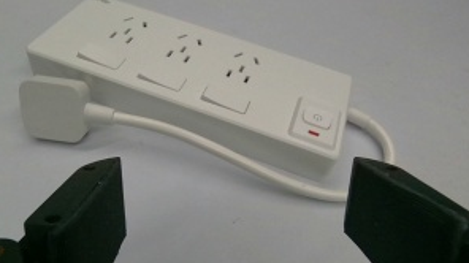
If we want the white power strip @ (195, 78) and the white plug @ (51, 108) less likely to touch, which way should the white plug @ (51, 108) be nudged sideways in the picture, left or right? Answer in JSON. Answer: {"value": "left"}
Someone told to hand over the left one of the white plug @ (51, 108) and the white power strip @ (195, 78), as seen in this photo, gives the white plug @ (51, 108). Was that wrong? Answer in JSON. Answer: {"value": "no"}
